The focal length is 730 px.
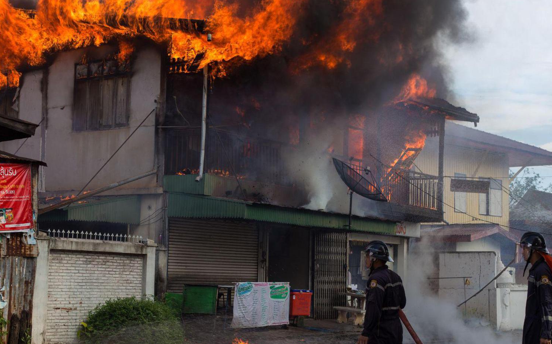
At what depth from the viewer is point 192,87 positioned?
60.4 feet

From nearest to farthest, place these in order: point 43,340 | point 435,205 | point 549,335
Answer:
point 549,335
point 43,340
point 435,205

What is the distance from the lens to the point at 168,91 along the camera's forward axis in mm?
17999

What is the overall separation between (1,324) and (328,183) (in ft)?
37.8

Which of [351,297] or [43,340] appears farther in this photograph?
[351,297]

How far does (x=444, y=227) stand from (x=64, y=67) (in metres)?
17.1

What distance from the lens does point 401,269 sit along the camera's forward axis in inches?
970

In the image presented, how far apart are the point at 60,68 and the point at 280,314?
8.92 meters

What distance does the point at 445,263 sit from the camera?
76.3 ft

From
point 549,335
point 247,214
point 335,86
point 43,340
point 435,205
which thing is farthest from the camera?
point 435,205

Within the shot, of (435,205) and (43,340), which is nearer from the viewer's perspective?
(43,340)

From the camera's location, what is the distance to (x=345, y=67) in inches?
784

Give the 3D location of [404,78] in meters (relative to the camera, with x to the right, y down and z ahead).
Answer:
(3.65, -2.65, 21.10)

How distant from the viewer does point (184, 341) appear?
47.5ft

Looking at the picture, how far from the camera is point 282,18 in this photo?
1860cm

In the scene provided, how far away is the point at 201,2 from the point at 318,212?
6.21 metres

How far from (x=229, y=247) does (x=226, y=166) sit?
7.53 feet

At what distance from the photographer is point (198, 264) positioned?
60.4 feet

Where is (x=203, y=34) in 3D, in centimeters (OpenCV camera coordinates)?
(-173, -326, 1746)

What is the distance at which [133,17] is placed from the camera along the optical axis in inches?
682

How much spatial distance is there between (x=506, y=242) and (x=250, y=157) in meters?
15.4

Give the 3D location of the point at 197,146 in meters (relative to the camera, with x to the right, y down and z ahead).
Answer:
(-1.94, -0.64, 18.22)
